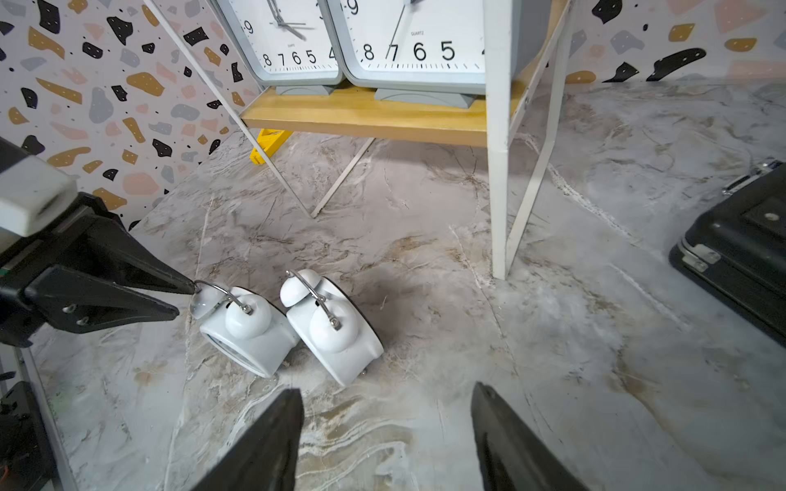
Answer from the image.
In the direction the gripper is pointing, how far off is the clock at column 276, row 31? around 25.5 centimeters
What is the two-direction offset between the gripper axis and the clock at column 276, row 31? 10.8 centimeters to the left, then 14.0 centimeters up
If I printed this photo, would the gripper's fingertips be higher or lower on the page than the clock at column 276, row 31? lower
